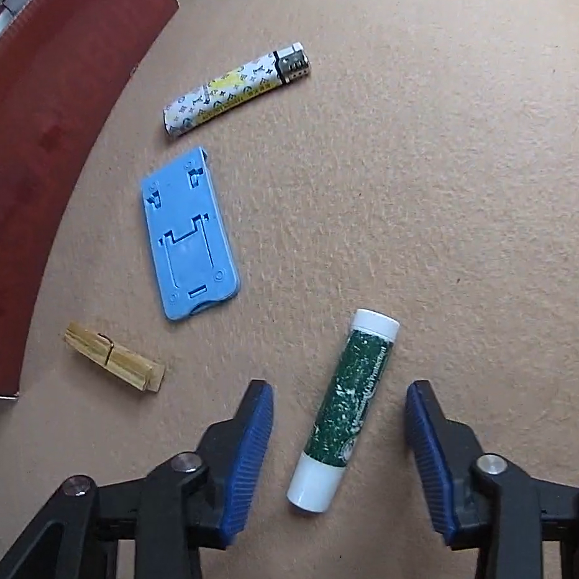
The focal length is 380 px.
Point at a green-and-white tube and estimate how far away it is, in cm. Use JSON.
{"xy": [327, 452], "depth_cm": 11.5}
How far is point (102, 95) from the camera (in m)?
0.190
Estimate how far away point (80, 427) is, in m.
0.152
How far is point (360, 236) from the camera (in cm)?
14.6
